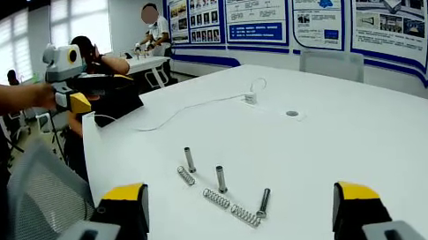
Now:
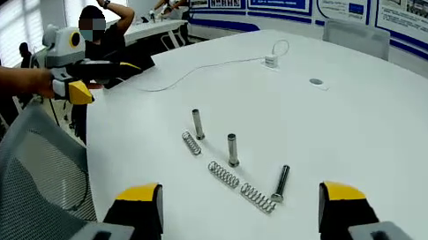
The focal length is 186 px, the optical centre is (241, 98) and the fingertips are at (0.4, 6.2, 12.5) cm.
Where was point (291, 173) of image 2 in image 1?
[271, 194]
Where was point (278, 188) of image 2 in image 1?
[261, 207]
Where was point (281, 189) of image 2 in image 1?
[264, 207]
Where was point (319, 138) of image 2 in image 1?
[295, 164]
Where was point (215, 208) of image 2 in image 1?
[211, 226]
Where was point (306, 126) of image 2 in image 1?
[284, 154]
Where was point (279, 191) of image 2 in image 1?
[262, 209]
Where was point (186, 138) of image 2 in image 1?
[181, 171]
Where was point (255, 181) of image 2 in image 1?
[242, 202]
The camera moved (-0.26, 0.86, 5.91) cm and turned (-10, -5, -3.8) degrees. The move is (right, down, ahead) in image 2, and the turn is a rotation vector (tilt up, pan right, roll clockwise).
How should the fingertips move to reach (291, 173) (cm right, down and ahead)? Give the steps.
Match in image 1: (271, 194)
Lens distortion: too large to triangulate
Depth by eye ~ 25.5 cm
Right of the camera ~ 7.4 cm
Down from the camera ~ 11.2 cm
From the fingertips = (right, down, depth) - fingertips = (7.4, 11.2, 25.5) - (0.4, 6.2, 12.5) = (7.0, 5.0, 13.0) cm
Between the fingers? no
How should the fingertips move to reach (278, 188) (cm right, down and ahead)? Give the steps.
Match in image 1: (261, 207)
Lens distortion: too large to triangulate
Depth by eye ~ 22.1 cm
Right of the camera ~ 4.9 cm
Down from the camera ~ 11.8 cm
From the fingertips = (right, down, depth) - fingertips = (4.9, 11.8, 22.1) - (0.4, 6.2, 12.5) = (4.5, 5.6, 9.6) cm
Between the fingers? no
